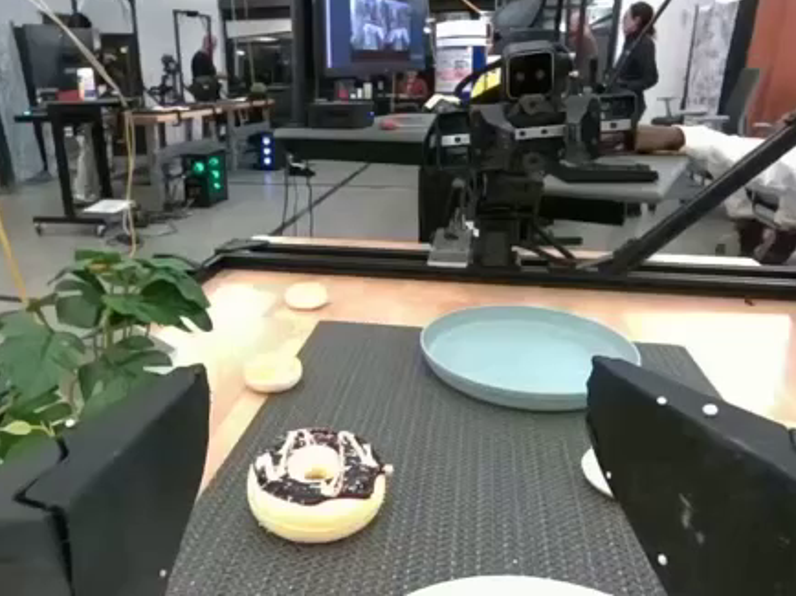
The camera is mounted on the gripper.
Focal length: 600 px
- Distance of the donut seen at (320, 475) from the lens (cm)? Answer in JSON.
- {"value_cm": 35.3}
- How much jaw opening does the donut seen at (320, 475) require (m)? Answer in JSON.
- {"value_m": 0.081}
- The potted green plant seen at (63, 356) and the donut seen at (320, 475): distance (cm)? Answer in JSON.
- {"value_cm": 17.1}
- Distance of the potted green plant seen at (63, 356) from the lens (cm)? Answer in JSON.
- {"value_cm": 35.9}
